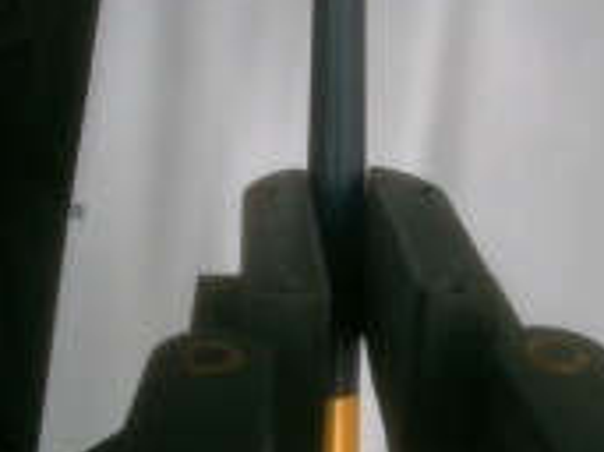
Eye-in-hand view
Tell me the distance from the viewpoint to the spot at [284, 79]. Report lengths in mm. That's 167 millimeters.
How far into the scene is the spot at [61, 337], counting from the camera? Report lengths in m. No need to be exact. The spot at [61, 337] sits about 0.17 meters away.
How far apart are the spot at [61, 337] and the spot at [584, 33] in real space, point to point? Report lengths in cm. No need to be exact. About 13 centimeters, straight-line.
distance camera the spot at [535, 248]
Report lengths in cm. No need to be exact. It's roughly 18 centimeters from the lens.
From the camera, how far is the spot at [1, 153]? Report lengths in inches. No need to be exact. 9 inches from the camera.
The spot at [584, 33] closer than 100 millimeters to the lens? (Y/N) N
